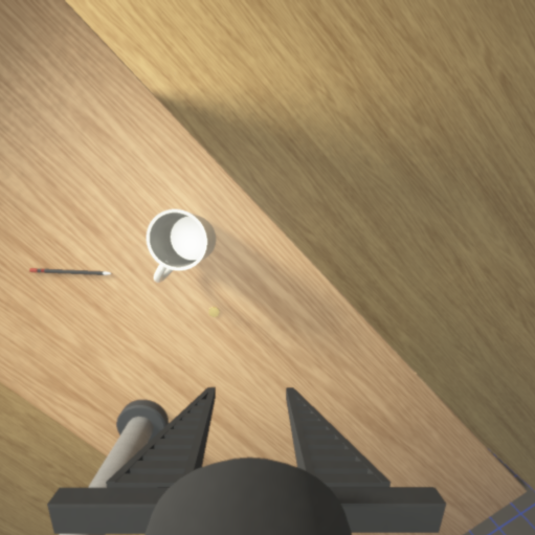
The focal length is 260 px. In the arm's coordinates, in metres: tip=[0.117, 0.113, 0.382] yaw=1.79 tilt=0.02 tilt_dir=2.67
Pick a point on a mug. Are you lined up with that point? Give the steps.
Mug: pixel (179, 241)
Spot straight below the gripper: (249, 281)
Gap right in the picture ≈ -0.113 m
Gap up in the picture ≈ 0.065 m
Picture right, in the arm's axes = (cos(yaw), sin(yaw)) = (cos(1.79), sin(1.79)) = (-0.217, 0.976)
Picture up, in the arm's axes = (-sin(yaw), cos(yaw)) = (-0.976, -0.217)
Move = gap right * picture right + gap up * picture up = -0.113 * (-0.217, 0.976) + 0.065 * (-0.976, -0.217) = (-0.039, -0.124) m
Target = tip + move = (0.117, 0.113) + (-0.039, -0.124) = (0.078, -0.011) m
Distance to move = sqrt((-0.039)^2 + (-0.124)^2) = 0.130 m
Lined up (within 0.02 m)? 0.130 >= 0.02, so no
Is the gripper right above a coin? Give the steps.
Coin: pixel (214, 311)
Spot straight below the gripper: (249, 281)
Gap right in the picture ≈ -0.060 m
Gap up in the picture ≈ -0.053 m
Picture right, in the arm's axes = (cos(yaw), sin(yaw)) = (cos(1.79), sin(1.79)) = (-0.217, 0.976)
Picture up, in the arm's axes = (-sin(yaw), cos(yaw)) = (-0.976, -0.217)
Move = gap right * picture right + gap up * picture up = -0.060 * (-0.217, 0.976) + (-0.053) * (-0.976, -0.217) = (0.065, -0.047) m
Target = tip + move = (0.117, 0.113) + (0.065, -0.047) = (0.182, 0.066) m
Distance to move = sqrt(0.065^2 + (-0.047)^2) = 0.080 m
Lined up (within 0.02 m)? 0.080 >= 0.02, so no
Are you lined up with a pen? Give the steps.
Pen: pixel (68, 271)
Spot straight below the gripper: (249, 281)
Gap right in the picture ≈ -0.292 m
Gap up in the picture ≈ 0.015 m
Picture right, in the arm's axes = (cos(yaw), sin(yaw)) = (cos(1.79), sin(1.79)) = (-0.217, 0.976)
Picture up, in the arm's axes = (-sin(yaw), cos(yaw)) = (-0.976, -0.217)
Move = gap right * picture right + gap up * picture up = -0.292 * (-0.217, 0.976) + 0.015 * (-0.976, -0.217) = (0.049, -0.288) m
Target = tip + move = (0.117, 0.113) + (0.049, -0.288) = (0.166, -0.175) m
Distance to move = sqrt(0.049^2 + (-0.288)^2) = 0.292 m
Lined up (within 0.02 m)? 0.292 >= 0.02, so no
